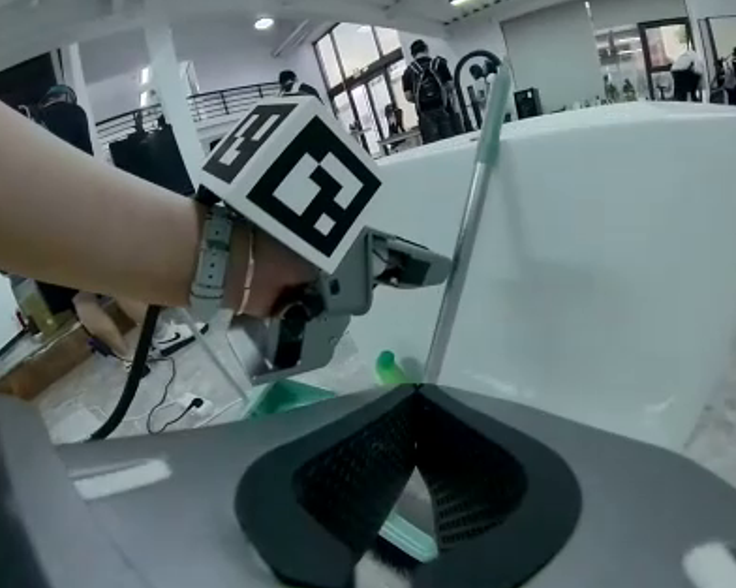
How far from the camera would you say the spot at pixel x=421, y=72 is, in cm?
Around 212.7 centimetres.
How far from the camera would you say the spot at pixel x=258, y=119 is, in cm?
Around 14.2 centimetres.
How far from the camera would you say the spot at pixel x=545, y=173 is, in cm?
Around 22.2 centimetres.
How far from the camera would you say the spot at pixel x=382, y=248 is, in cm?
Around 19.0 centimetres.
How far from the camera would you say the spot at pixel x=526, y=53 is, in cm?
Around 341.9 centimetres.
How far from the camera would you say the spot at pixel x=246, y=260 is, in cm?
Around 16.3 centimetres.
